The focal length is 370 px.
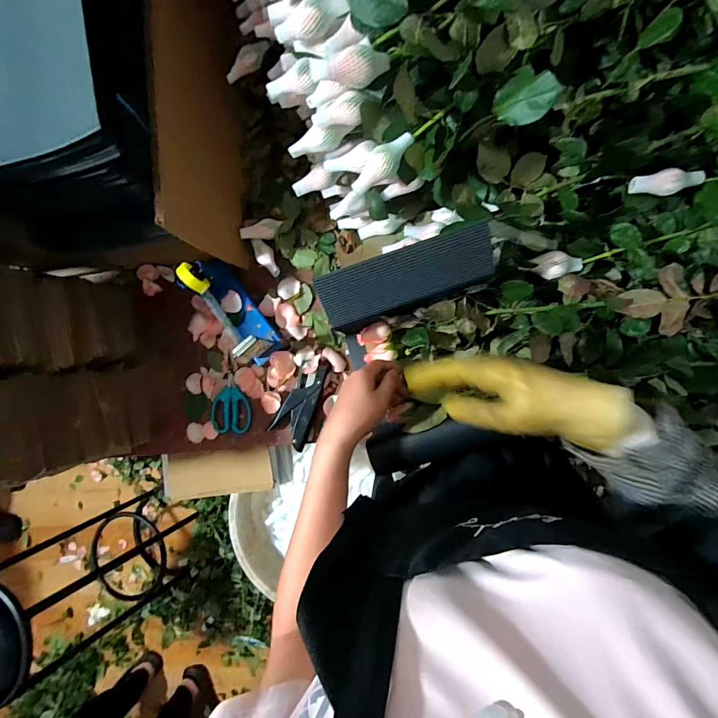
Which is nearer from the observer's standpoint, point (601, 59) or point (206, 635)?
point (601, 59)

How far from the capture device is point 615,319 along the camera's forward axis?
498 mm

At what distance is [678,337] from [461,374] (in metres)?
0.353

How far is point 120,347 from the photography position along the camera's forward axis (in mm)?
702

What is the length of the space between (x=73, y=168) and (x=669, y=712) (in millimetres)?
648

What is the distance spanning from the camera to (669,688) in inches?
6.73

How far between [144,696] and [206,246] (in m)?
1.977

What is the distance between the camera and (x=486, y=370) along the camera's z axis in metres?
0.362

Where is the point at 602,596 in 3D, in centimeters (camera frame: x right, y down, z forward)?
(13.7, 13.3, 21.0)

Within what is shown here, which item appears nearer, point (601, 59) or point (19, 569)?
point (601, 59)

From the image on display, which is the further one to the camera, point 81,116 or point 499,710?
point 81,116

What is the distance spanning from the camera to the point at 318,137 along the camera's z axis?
0.451 m

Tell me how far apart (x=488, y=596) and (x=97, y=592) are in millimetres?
2020

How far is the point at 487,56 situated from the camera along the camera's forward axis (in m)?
0.379

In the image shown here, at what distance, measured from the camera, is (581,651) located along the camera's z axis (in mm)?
193

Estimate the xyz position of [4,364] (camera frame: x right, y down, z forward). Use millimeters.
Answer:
(-477, 8, 503)

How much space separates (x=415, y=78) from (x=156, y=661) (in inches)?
86.80

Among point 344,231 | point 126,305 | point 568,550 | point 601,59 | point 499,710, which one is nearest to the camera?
point 499,710

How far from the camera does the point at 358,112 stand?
425 mm

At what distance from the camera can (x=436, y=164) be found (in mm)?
424

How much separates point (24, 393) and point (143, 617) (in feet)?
4.980

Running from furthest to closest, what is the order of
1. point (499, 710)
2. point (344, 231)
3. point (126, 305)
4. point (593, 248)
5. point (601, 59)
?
1. point (126, 305)
2. point (344, 231)
3. point (593, 248)
4. point (601, 59)
5. point (499, 710)

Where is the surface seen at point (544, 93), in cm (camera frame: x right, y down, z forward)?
(16.6, -23.8, 33.5)
